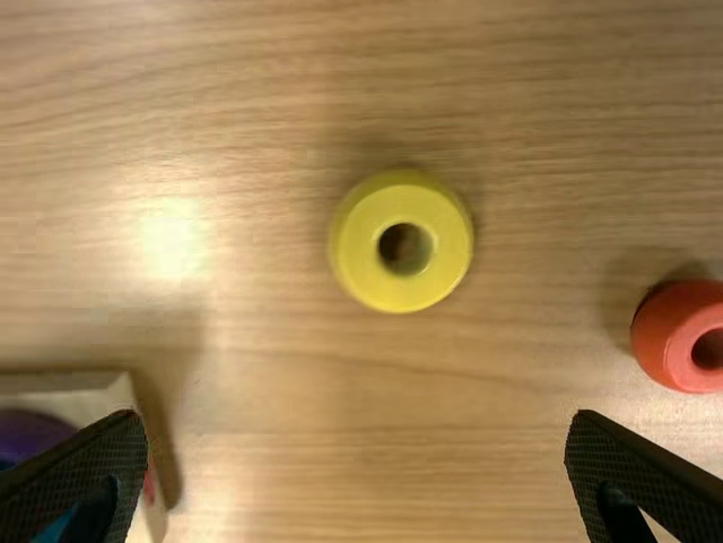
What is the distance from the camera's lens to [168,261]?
6.42 inches

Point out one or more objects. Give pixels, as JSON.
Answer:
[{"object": "red-orange ring", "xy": [669, 328]}, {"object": "round yellow ring", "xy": [362, 242]}]

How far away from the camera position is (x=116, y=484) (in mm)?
85

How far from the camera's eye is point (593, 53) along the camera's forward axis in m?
0.140

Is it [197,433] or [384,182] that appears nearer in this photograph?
[384,182]

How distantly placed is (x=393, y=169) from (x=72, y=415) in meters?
0.150

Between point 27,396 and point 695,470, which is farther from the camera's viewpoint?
point 27,396

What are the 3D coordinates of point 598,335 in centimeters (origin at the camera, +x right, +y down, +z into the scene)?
(9.8, 2.5, 17.5)

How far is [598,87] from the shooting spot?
0.472 feet

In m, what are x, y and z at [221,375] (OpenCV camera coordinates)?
(-0.054, 0.042, 0.179)

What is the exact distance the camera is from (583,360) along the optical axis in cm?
17.9

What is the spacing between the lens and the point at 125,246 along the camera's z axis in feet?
0.527

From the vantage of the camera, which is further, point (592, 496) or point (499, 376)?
point (499, 376)

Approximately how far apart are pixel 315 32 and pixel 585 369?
6.45 inches

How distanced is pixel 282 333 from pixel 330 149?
0.072 meters

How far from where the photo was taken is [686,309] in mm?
153

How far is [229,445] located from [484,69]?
17.8cm

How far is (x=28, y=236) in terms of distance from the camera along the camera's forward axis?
159 mm
